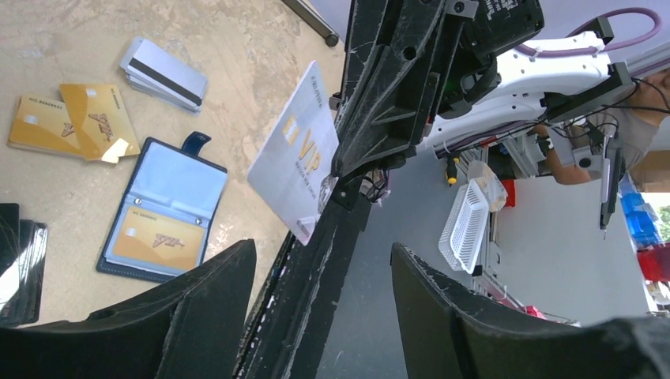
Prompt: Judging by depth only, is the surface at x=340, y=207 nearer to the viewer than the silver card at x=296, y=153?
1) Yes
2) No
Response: 2) No

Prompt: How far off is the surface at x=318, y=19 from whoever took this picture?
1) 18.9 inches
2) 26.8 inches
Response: 2) 26.8 inches

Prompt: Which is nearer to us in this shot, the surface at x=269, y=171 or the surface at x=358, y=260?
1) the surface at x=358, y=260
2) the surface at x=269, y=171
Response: 2) the surface at x=269, y=171

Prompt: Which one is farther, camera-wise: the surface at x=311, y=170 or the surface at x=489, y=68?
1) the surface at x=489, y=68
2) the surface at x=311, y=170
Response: 1) the surface at x=489, y=68

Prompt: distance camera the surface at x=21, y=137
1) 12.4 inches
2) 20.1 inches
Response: 1) 12.4 inches

